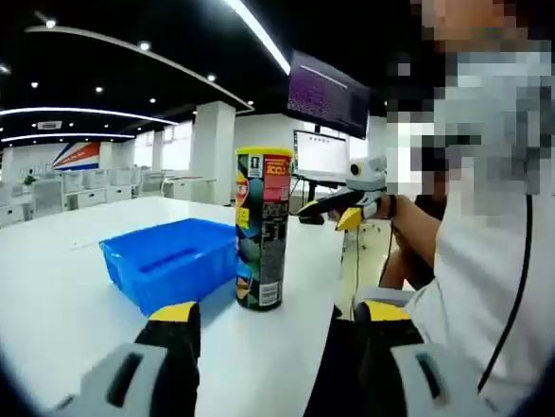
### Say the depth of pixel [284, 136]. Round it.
4.67 m.

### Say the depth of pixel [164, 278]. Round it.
0.18 m.

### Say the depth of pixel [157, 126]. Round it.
4.97 m.

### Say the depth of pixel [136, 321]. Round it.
0.17 m.

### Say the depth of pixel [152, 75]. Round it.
2.49 m.

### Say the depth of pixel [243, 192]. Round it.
0.21 m.

